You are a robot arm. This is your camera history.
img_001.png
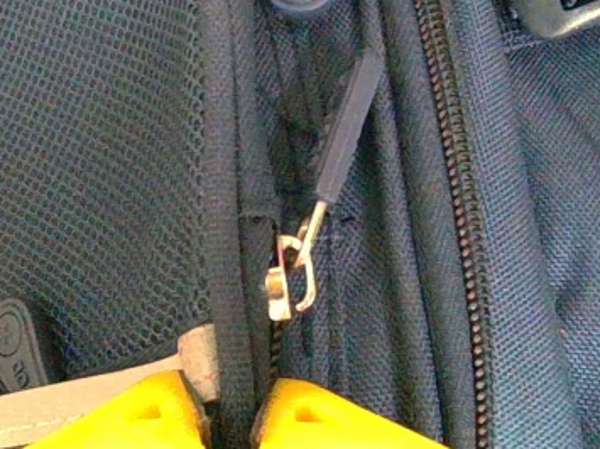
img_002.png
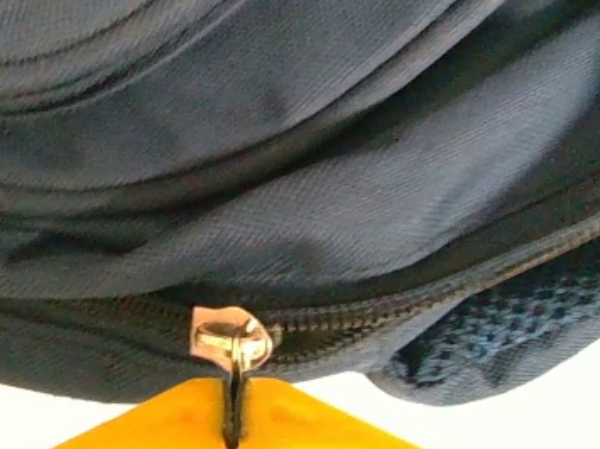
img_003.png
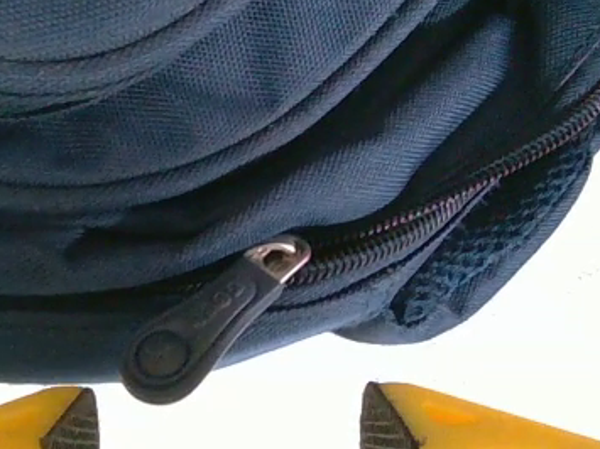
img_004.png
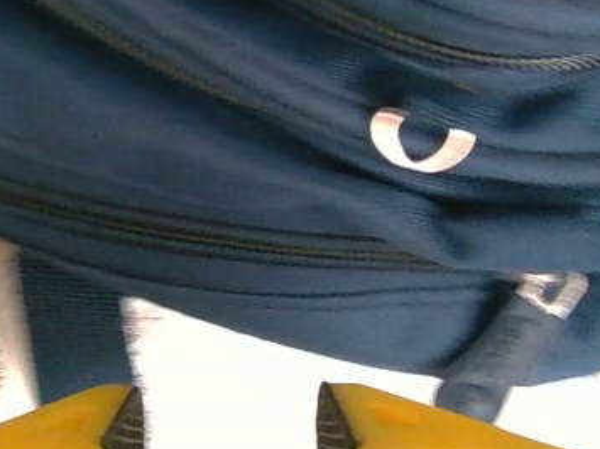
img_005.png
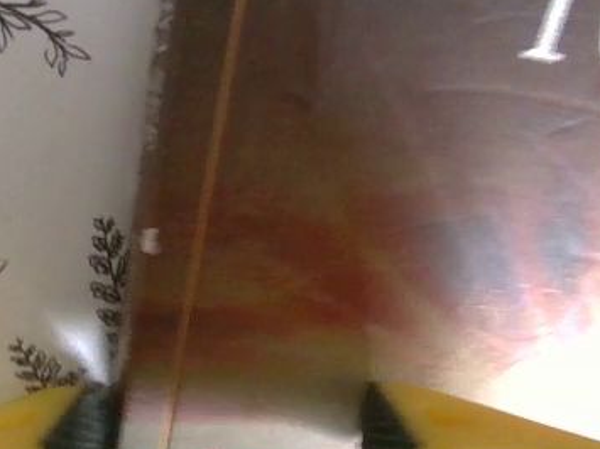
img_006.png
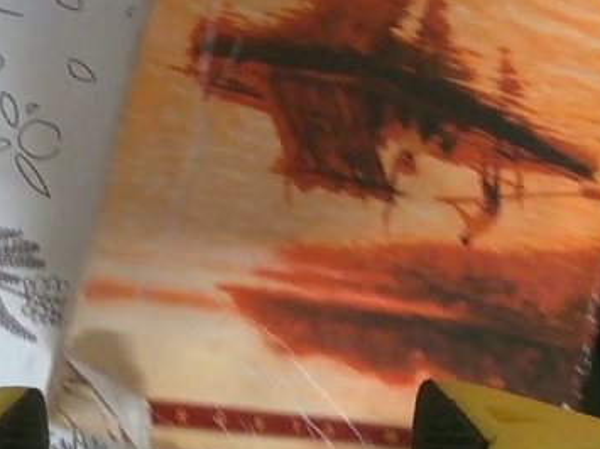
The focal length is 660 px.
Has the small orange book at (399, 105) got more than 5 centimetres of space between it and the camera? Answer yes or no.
yes
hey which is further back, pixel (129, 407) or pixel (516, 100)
pixel (516, 100)
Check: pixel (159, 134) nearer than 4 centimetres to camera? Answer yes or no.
no
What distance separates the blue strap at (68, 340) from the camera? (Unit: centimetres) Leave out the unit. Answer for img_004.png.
14.9
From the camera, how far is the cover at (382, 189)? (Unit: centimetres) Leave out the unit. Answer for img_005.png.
8.2
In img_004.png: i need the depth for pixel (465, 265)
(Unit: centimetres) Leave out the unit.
11.8
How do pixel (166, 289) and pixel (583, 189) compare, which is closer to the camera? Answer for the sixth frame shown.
pixel (166, 289)
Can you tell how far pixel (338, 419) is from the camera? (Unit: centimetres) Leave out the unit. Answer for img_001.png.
8.0
